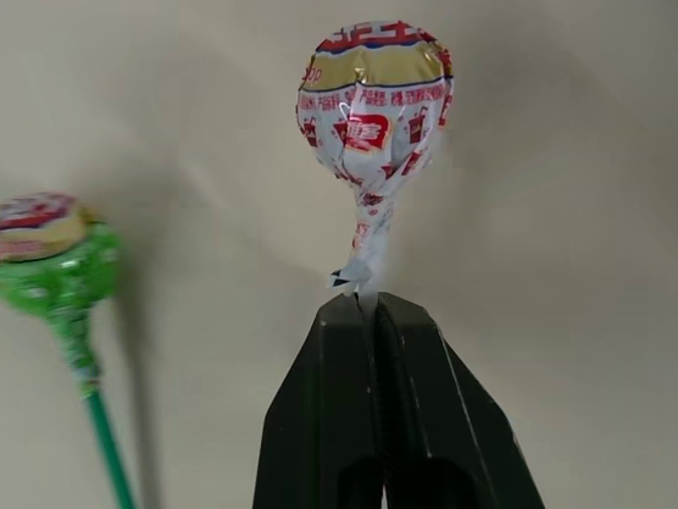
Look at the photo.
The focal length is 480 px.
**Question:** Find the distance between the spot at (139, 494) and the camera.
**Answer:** 12 centimeters.

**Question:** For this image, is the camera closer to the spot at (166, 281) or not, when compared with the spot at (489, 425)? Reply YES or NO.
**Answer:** NO.

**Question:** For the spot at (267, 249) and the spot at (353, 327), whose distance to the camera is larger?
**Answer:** The spot at (267, 249).

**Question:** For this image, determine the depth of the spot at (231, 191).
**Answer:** 12 centimeters.

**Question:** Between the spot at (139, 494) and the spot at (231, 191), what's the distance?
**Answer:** 8 centimeters.

